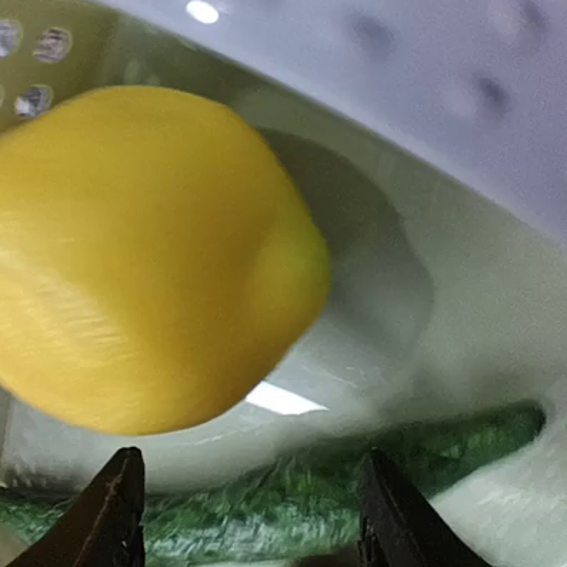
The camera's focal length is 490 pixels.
How deep is the basket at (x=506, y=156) relative to the fingertips, in the gripper's pointing direction? Tell me briefly. About 2.9 cm.
What is the current distance between the fingertips and the lemon? Tell me briefly. Something like 5.8 cm.
Does the basket appear on the left or right relative to the tool tip? Tell me briefly. For the basket, it's right.
